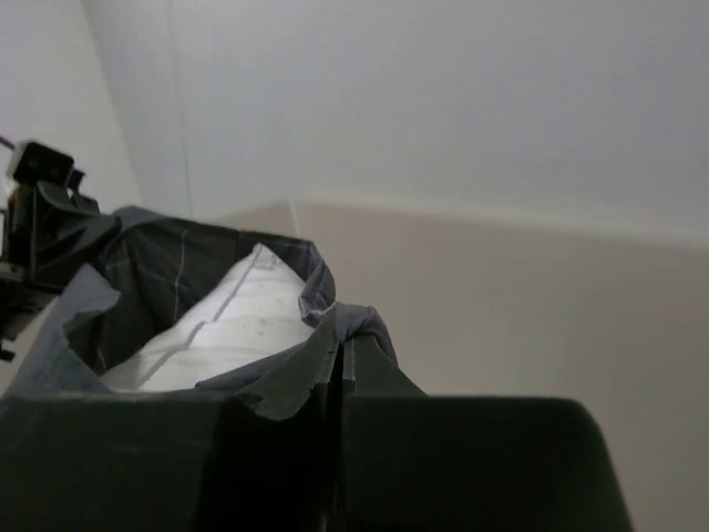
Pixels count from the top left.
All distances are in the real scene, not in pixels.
Input: Distance of the point at (x=194, y=415) relative to the point at (x=562, y=105)? Tell me briefly.
Output: Around 536mm, point to point.
Input: Estimate how far from the lens the point at (x=194, y=415) is. Tell me briefly.
Output: About 33mm.
Input: Find the difference in distance from the camera, the point at (x=448, y=118) versus the point at (x=661, y=59). Tell me briefly.
Output: Around 180mm deeper.
Input: please estimate depth for the point at (x=669, y=151)
Tell me briefly.
Output: Roughly 424mm.
Input: The point at (x=562, y=105) vs the point at (x=252, y=391): how much deeper into the scene is the first? Tell me briefly.
Output: 400mm.
Input: Please report the distance between the lens and the point at (x=632, y=310). Answer in a sentence.
Output: That's 469mm.
Input: How distant is the point at (x=661, y=59) from the point at (x=632, y=310)? Tell me briefly.
Output: Around 253mm.
